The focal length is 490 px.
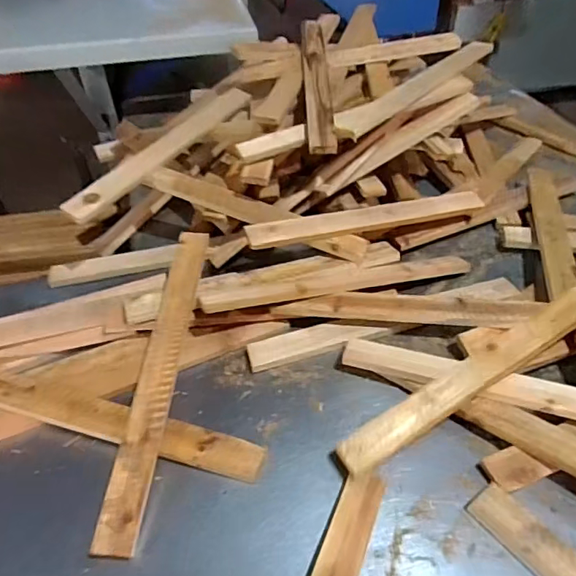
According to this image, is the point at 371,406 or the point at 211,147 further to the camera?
the point at 211,147

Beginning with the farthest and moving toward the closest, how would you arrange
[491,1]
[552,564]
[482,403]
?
[491,1], [482,403], [552,564]

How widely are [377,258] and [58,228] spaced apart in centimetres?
99.7

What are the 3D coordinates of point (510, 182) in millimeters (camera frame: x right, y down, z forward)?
(557, -265, 1238)

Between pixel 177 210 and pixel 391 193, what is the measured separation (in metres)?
0.479

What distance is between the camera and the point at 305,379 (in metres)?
0.788

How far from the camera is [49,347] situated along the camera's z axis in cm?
80.4

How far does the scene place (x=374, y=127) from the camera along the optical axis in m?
0.999

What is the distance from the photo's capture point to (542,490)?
65.1 cm

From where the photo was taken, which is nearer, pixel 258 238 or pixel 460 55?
pixel 258 238

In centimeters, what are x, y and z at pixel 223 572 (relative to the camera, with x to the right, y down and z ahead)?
(-7.8, 34.4, 59.4)

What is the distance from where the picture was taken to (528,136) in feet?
4.618

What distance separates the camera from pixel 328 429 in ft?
2.363

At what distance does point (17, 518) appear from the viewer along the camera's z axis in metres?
0.630

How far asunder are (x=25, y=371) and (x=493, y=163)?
116.0 cm

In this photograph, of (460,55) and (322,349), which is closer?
(322,349)

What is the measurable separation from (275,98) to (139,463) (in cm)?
76.9

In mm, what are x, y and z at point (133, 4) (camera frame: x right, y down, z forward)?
(-593, -1092, 1899)

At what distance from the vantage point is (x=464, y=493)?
65.1 centimetres

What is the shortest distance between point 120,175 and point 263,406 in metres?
0.513

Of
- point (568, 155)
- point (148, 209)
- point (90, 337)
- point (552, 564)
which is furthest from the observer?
point (568, 155)

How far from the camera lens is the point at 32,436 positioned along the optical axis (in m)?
0.705

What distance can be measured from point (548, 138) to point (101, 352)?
1.341 metres
